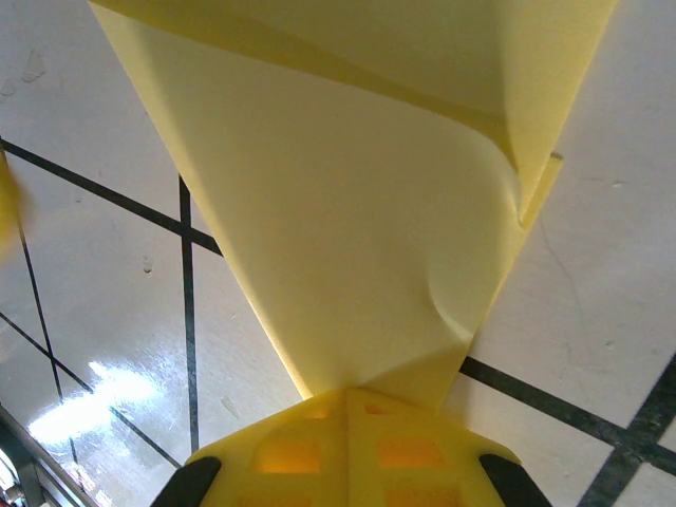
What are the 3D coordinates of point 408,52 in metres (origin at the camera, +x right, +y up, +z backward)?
(0.010, 0.030, -0.061)

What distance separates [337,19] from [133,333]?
0.12 metres

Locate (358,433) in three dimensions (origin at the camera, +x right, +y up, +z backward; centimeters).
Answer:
(0.4, -2.9, -7.0)

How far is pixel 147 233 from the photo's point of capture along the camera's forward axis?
0.379ft

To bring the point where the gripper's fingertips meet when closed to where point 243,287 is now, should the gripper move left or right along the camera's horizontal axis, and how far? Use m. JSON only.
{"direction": "left", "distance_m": 0.025}

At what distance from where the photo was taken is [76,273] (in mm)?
149

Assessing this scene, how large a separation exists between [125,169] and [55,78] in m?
0.04

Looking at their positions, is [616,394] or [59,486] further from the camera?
[59,486]

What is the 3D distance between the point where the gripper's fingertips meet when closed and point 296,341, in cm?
1.9

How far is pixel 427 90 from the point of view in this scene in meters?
0.06

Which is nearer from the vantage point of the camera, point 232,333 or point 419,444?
point 419,444

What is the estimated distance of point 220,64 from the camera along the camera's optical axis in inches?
3.18

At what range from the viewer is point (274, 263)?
0.09 meters

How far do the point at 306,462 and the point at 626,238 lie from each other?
0.192 feet

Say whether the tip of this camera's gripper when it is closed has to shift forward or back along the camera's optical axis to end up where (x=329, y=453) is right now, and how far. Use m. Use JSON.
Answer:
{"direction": "back", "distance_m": 0.029}

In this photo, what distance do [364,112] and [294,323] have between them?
48mm

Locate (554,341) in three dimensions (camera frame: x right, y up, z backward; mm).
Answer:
(33, -13, -64)

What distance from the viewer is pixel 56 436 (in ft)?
0.77

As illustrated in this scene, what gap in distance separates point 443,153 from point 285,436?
0.05 metres

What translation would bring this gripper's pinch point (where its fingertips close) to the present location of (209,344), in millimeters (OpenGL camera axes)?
(-38, 10, -24)

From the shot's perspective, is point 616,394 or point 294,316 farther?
point 294,316

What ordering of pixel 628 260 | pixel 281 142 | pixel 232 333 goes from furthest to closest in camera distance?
pixel 232 333 → pixel 281 142 → pixel 628 260

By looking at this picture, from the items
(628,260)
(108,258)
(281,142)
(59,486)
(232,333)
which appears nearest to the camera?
(628,260)

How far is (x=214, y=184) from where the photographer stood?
3.66 inches

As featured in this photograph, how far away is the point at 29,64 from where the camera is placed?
12.1 cm

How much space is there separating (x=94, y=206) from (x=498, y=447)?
0.12m

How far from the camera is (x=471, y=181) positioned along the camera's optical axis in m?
0.06
